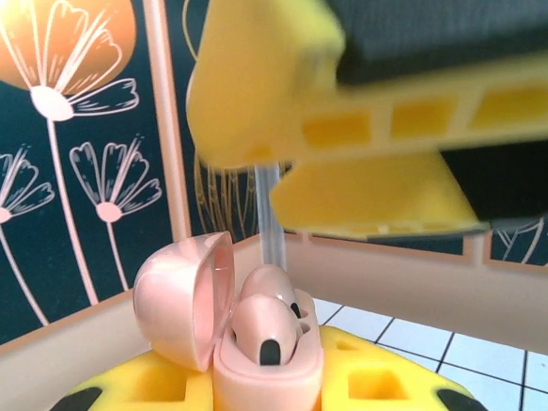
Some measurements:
Judging by eye, pixel x=123, y=44 is 57 cm from the camera.
Judging by eye, the pale pink charging case at pixel x=269, y=384 is 6 cm from the camera.
Judging by eye, pixel x=515, y=260 is 62 cm from the camera.
Pixel x=18, y=150 has a depth from the camera of 46 cm.
